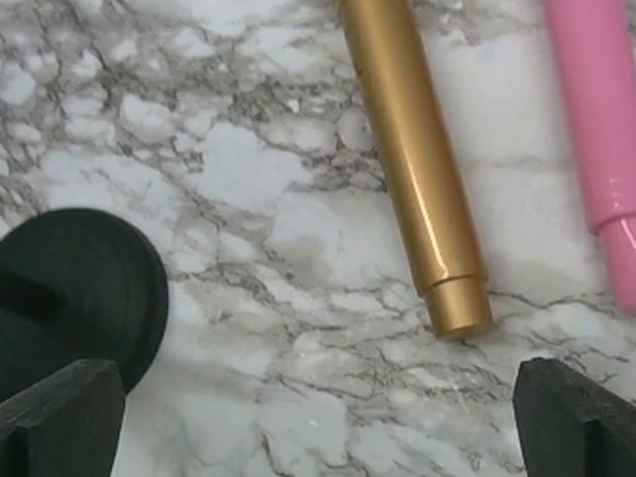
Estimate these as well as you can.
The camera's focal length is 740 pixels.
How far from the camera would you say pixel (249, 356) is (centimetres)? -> 33.7
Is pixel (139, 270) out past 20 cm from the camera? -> yes
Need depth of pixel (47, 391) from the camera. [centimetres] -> 12.2
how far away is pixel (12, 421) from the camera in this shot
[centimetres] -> 10.6
